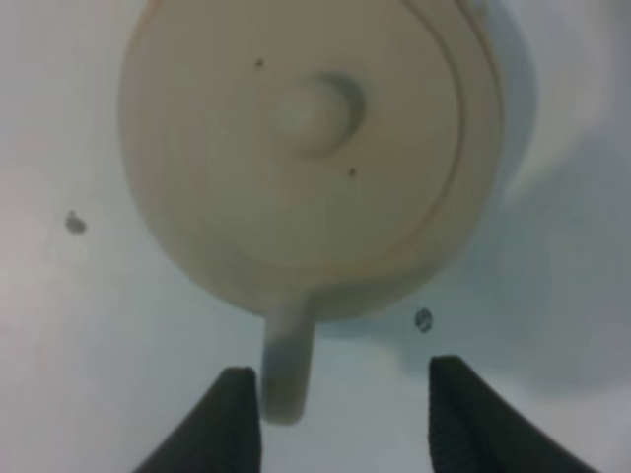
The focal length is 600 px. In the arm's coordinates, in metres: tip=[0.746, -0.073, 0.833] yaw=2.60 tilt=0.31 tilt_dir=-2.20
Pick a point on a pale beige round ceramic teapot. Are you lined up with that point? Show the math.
Pale beige round ceramic teapot: pixel (312, 142)
Spot straight below the gripper: (312, 314)
Gap right in the image ≈ -0.001 m
Gap up in the image ≈ 0.052 m
Image right, in the arm's axes = (cos(yaw), sin(yaw)) = (cos(2.60), sin(2.60)) = (-0.857, 0.516)
Image up, in the arm's axes = (-sin(yaw), cos(yaw)) = (-0.516, -0.857)
Move = gap right × image right + gap up × image up = -0.001 × (-0.857, 0.516) + 0.052 × (-0.516, -0.857) = (-0.026, -0.045) m
Goal = tip + move = (0.746, -0.073) + (-0.026, -0.045) = (0.720, -0.118) m
Distance to move = √((-0.026)² + (-0.045)²) = 0.052 m
Lined up (within 0.02 m)? 0.052 ≥ 0.02, so no
